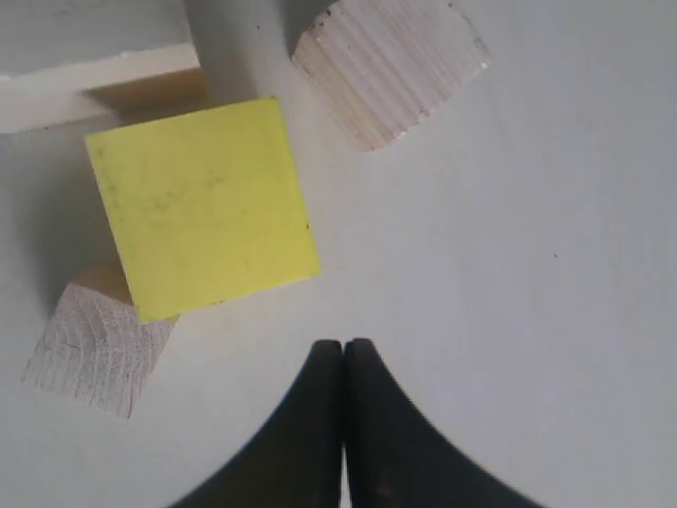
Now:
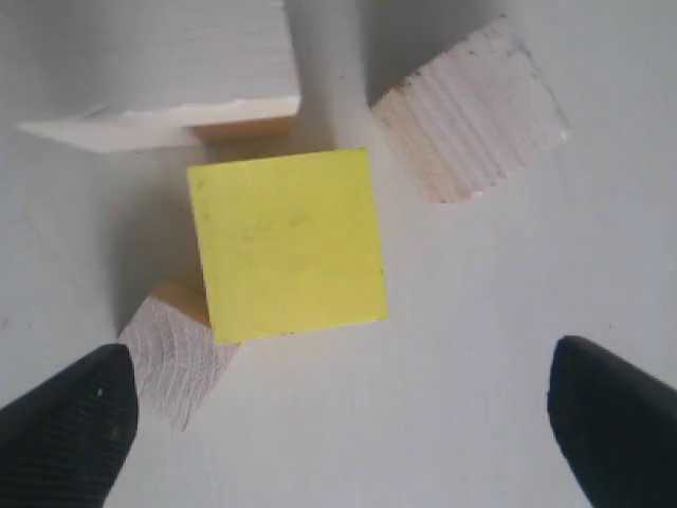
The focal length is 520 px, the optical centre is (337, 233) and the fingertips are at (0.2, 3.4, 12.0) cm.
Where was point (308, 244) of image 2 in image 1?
[226, 206]
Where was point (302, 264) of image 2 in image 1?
[222, 228]
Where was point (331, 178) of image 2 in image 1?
[244, 132]
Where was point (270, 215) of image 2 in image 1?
[181, 179]
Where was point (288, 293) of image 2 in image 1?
[211, 261]
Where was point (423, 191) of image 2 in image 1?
[352, 138]
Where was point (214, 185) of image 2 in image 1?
[115, 152]
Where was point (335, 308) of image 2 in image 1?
[263, 270]
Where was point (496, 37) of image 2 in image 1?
out of view
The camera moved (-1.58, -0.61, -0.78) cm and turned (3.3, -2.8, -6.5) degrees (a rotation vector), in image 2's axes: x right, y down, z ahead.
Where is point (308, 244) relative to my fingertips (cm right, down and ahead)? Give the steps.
Same point in image 1: (226, 206)
Lens distortion: small
Corrected for the turn = (226, 206) rotated by (-3.3, 2.8, 6.5) degrees = (254, 225)
Parallax in x = 254 - 308 = -54 px
Pixels from centre = 254 - 337 = -83 px
Depth = (focal length * move right - pixels from centre * move ahead) / parallax = (520 * (-1.58) - (-83) * (-0.78)) / (-54) = (-821.6 - 64.74) / (-54) = -886.34 / (-54) = 16.4 cm
Right of the camera = (x - centre x) * depth / focal length = (308 - 337) * 16.4 / 520 = -0.9 cm
Down from the camera = (y - centre y) * depth / focal length = (244 - 233) * 16.4 / 520 = 0.3 cm
From the fingertips = (right, down, depth) - fingertips = (-0.9, 0.3, 16.4) - (0.2, 3.4, 12.0) = (-1.1, -3.1, 4.4) cm
Would the fingertips close on that exact spot? no
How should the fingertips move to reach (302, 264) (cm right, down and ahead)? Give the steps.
Same point in image 1: (222, 228)
Lens distortion: small
Corrected for the turn = (222, 228) rotated by (-3.3, 2.8, 6.5) degrees = (248, 246)
Parallax in x = 248 - 302 = -54 px
Pixels from centre = 248 - 337 = -89 px
Depth = (focal length * move right - pixels from centre * move ahead) / parallax = (520 * (-1.58) - (-89) * (-0.78)) / (-54) = (-821.6 - 69.42) / (-54) = -891.02 / (-54) = 16.5 cm
Right of the camera = (x - centre x) * depth / focal length = (302 - 337) * 16.5 / 520 = -1.1 cm
Down from the camera = (y - centre y) * depth / focal length = (264 - 233) * 16.5 / 520 = 1.0 cm
From the fingertips = (right, down, depth) - fingertips = (-1.1, 1.0, 16.5) - (0.2, 3.4, 12.0) = (-1.3, -2.4, 4.5) cm
Would the fingertips close on that exact spot? no
